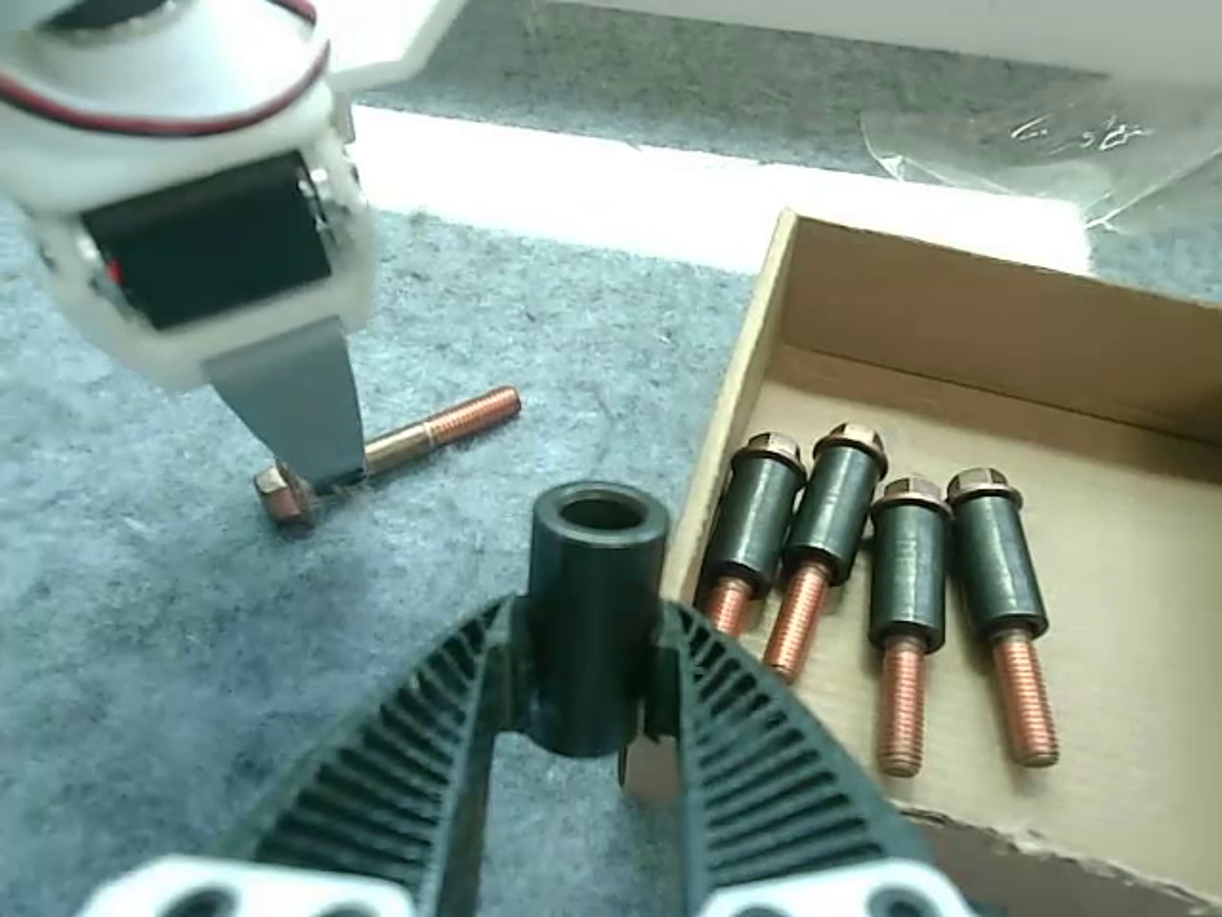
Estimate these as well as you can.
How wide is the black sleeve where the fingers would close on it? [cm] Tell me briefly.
Around 1.8 cm, I'd say.
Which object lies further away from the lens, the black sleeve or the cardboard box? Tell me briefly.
Farther: the cardboard box
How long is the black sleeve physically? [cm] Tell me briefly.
Maybe 4.0 cm.
